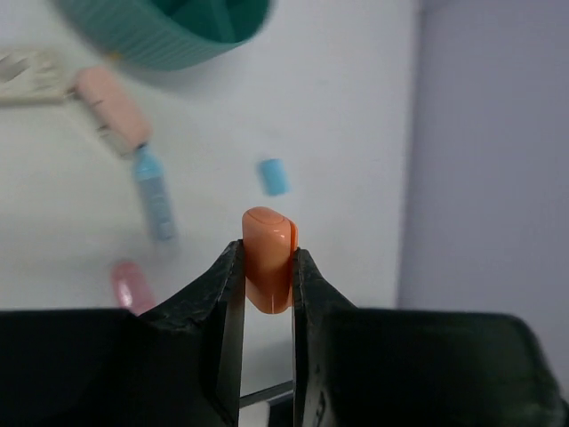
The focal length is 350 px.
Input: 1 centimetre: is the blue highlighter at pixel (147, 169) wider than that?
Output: Yes.
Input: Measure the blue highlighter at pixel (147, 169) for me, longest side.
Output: Somewhere around 9.0 centimetres.
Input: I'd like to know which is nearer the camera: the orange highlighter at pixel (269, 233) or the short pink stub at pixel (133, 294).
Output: It's the orange highlighter.
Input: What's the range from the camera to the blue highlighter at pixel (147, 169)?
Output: It's roughly 31.7 centimetres from the lens.
